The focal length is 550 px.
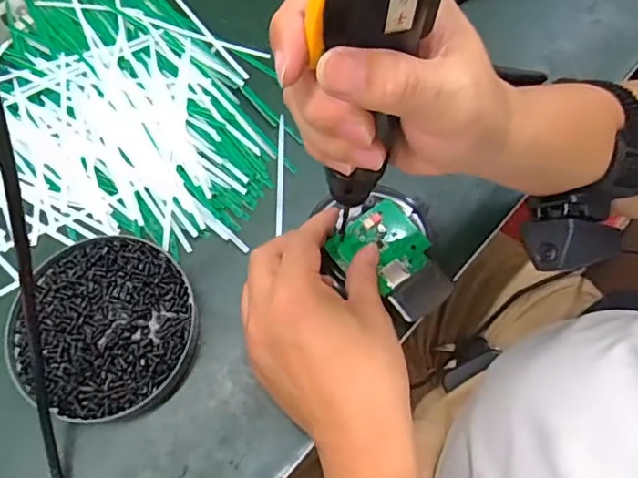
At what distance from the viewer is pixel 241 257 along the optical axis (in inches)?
15.06

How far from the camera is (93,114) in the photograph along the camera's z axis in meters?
0.408

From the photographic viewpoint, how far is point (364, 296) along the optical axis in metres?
0.332

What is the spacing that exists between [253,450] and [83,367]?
11.3 centimetres

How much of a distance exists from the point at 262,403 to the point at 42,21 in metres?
0.364

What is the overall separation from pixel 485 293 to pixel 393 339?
0.355 metres

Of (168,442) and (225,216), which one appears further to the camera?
(225,216)

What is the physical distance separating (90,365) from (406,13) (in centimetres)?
27.3

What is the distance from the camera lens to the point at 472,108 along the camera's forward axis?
0.697ft

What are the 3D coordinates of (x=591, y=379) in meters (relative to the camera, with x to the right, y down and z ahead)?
(0.163, 0.083, 0.350)

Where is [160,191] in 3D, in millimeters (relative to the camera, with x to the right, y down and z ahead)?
(-114, -35, 390)

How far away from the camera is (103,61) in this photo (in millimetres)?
424

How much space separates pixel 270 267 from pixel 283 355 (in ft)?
0.181

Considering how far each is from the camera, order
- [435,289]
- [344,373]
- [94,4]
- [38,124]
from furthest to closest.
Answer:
[94,4] → [38,124] → [435,289] → [344,373]

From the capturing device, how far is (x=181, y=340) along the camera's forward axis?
13.66 inches

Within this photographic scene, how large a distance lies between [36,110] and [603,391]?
16.99 inches

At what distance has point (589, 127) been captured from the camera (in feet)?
0.942

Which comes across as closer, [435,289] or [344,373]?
[344,373]

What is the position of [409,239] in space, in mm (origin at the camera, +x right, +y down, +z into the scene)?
(60, -1, 375)

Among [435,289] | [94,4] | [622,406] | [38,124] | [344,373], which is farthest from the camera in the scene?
[94,4]

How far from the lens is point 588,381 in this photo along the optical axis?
13.80 inches

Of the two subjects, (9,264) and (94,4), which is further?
(94,4)

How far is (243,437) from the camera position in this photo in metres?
0.343
